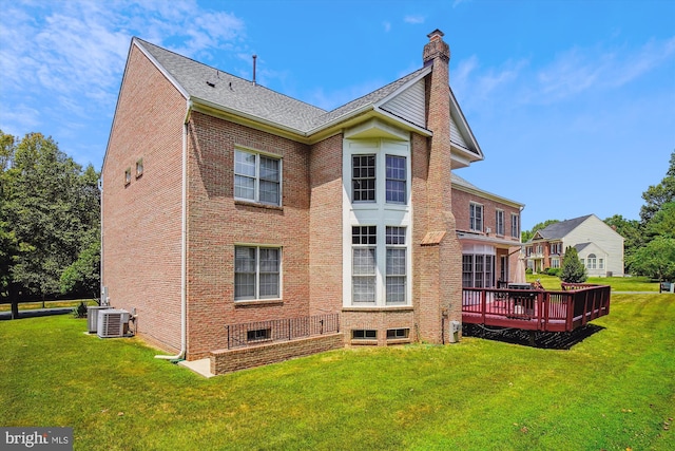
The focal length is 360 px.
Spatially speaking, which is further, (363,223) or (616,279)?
(616,279)

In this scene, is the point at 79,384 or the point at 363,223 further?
the point at 363,223

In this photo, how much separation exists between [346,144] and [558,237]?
5712cm

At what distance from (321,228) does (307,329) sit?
11.4 ft

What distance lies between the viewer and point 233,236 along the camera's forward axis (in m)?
10.8

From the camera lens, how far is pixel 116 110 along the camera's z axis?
52.5ft

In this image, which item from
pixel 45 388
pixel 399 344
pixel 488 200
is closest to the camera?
pixel 45 388

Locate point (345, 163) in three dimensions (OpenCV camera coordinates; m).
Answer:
(0.26, -2.07, 11.91)

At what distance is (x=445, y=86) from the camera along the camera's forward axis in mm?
12742

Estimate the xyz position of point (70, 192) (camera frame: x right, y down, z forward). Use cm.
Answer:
(-2366, -289, 3162)

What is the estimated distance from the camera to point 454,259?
40.3ft

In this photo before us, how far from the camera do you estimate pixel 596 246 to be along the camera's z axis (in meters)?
52.9

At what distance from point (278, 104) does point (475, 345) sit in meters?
11.8

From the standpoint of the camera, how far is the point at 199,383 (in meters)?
7.88

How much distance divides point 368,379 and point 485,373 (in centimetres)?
296

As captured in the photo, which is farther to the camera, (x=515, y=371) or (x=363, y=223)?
(x=363, y=223)

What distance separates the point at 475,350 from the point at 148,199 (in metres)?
12.0

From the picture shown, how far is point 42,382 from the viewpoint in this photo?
780 centimetres

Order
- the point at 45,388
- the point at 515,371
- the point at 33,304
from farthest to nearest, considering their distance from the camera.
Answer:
the point at 33,304, the point at 515,371, the point at 45,388

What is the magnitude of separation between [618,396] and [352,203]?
8.11 m

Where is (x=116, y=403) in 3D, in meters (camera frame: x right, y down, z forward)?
(-4.15, 3.34, 6.71)

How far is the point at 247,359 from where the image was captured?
8859 millimetres

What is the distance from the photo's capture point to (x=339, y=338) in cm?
1109
